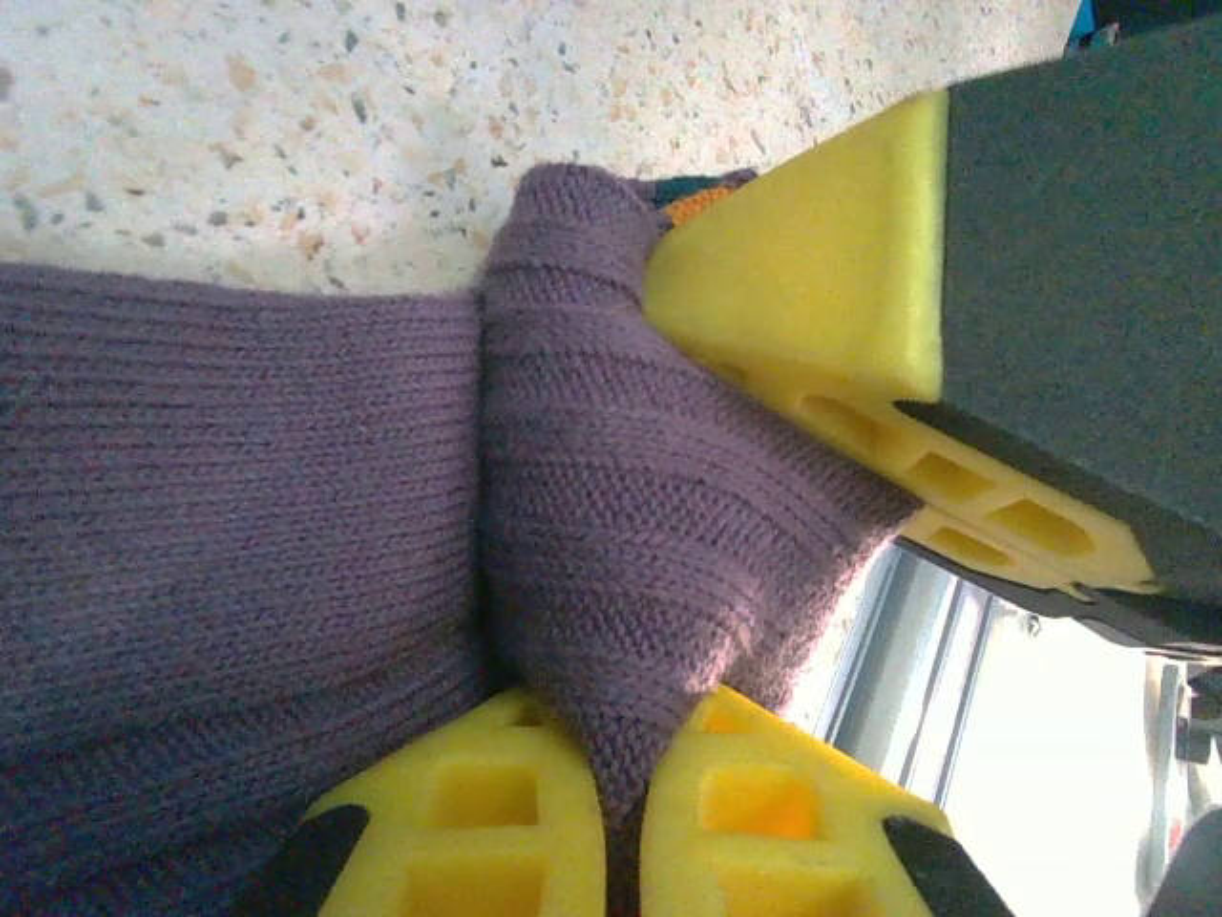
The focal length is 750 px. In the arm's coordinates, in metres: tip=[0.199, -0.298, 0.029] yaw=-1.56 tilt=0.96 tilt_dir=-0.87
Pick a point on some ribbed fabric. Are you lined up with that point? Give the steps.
Ribbed fabric: pixel (673, 539)
Going straight down, the gripper lands at: (509, 700)
Gap right in the image ≈ -0.011 m (as if seen from straight overhead; perspective puts the point's pixel right of the landing spot)
Gap up in the image ≈ 0.025 m
Image right, in the arm's axes = (cos(yaw), sin(yaw)) = (cos(-1.56), sin(-1.56)) = (0.011, -1.000)
Image up, in the arm's axes = (-sin(yaw), cos(yaw)) = (1.000, 0.011)
Move = gap right * image right + gap up * image up = -0.011 * (0.011, -1.000) + 0.025 * (1.000, 0.011) = (0.025, 0.011) m
New position = tip + move = (0.199, -0.298) + (0.025, 0.011) = (0.224, -0.287) m
Length of the move = sqrt(0.025^2 + 0.011^2) = 0.027 m
Lined up (within 0.02 m)? 0.027 >= 0.02, so no
